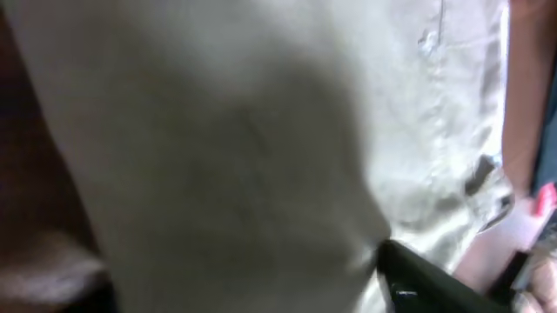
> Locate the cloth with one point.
x=261, y=130
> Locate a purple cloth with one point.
No purple cloth in view, so I can't say.
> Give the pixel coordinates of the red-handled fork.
I'd need a view that shows the red-handled fork, and this one doesn't.
